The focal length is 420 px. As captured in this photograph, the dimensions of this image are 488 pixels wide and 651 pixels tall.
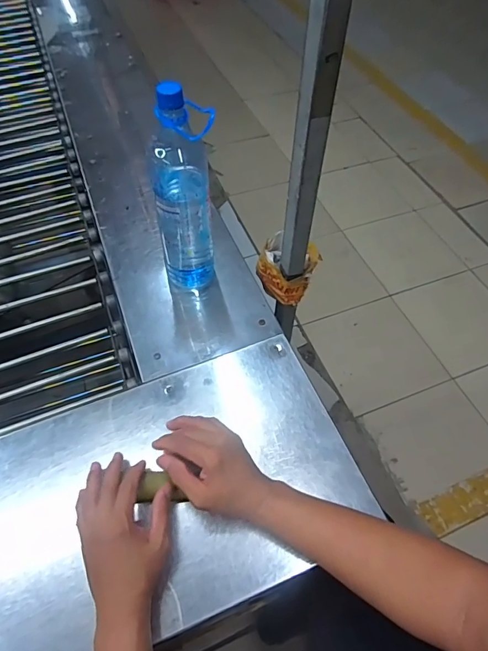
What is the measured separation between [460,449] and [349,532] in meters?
1.042

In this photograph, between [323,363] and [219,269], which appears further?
[323,363]

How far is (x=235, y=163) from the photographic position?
2.627 metres

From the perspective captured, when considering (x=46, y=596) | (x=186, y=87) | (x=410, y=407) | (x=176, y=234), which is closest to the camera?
(x=46, y=596)

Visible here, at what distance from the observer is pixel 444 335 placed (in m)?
1.578

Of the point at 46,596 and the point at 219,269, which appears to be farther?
the point at 219,269

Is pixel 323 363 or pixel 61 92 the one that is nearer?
pixel 61 92

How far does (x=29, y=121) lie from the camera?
50.04 inches

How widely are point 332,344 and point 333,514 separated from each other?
3.525ft

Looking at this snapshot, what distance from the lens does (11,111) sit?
1256 millimetres

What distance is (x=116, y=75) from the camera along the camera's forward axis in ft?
3.644

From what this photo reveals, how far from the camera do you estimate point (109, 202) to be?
0.823m

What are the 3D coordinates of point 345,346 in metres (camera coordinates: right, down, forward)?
(0.367, 0.075, 1.505)

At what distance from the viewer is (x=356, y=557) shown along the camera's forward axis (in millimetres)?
433

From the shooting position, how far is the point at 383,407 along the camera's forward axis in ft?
4.504

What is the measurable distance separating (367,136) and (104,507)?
223.6cm

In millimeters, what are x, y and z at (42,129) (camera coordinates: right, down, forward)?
(-623, -606, 1283)

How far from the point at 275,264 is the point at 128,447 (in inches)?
14.40

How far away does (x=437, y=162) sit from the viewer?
211.4 cm

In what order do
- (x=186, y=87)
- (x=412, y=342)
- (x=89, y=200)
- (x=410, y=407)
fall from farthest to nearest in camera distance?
(x=186, y=87)
(x=412, y=342)
(x=410, y=407)
(x=89, y=200)

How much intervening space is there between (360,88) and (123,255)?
2089mm

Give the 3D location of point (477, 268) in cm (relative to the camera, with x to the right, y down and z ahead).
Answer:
(93.2, -22.6, 166.2)

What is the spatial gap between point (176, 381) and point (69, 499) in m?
0.199
